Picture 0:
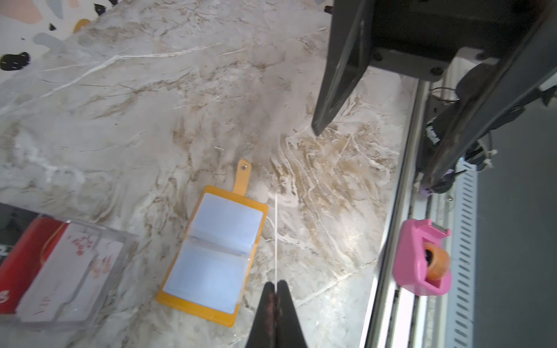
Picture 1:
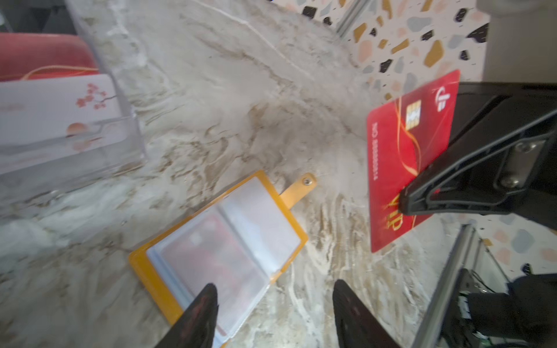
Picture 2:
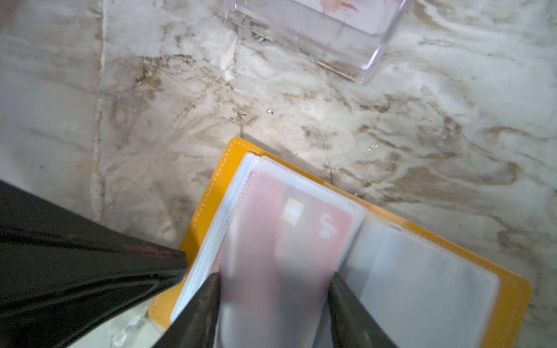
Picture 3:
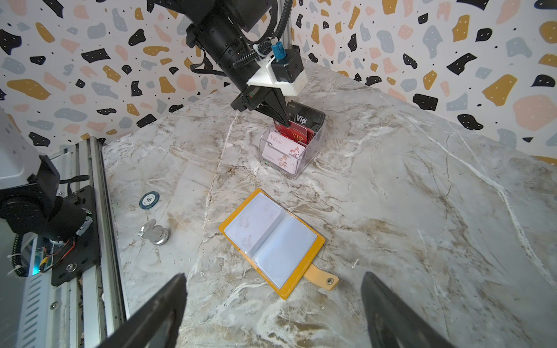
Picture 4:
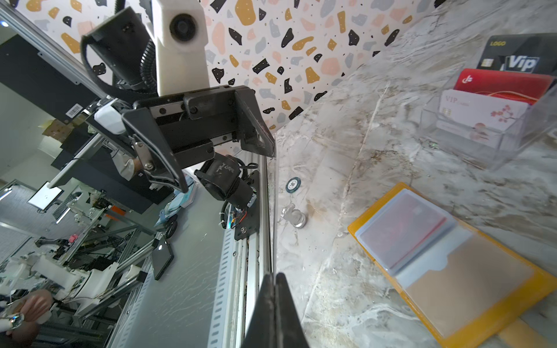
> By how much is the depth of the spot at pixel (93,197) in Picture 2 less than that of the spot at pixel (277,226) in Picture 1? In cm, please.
11.0cm
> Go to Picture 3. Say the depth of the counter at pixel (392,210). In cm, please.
33.4cm
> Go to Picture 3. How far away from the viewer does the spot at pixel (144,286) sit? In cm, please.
30.9cm
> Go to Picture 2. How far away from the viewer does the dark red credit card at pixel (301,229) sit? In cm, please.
9.2cm
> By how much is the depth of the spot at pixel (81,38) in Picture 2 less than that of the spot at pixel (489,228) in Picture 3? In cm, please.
15.7cm
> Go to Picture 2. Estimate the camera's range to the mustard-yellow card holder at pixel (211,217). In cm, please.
10.6cm
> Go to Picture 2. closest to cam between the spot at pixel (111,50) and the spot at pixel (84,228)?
the spot at pixel (84,228)
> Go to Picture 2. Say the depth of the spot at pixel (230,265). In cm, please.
9.4cm
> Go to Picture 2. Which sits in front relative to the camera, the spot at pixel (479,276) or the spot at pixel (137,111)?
the spot at pixel (479,276)
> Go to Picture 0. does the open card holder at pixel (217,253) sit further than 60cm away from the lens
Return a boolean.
false
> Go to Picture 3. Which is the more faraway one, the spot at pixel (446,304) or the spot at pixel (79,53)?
the spot at pixel (79,53)
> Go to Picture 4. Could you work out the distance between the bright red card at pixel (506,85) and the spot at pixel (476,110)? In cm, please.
3.3cm
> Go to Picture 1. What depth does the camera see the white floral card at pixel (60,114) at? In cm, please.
14.4cm
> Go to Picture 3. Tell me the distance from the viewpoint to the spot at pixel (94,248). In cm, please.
34.8cm
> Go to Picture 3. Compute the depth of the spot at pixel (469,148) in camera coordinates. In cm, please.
39.2cm
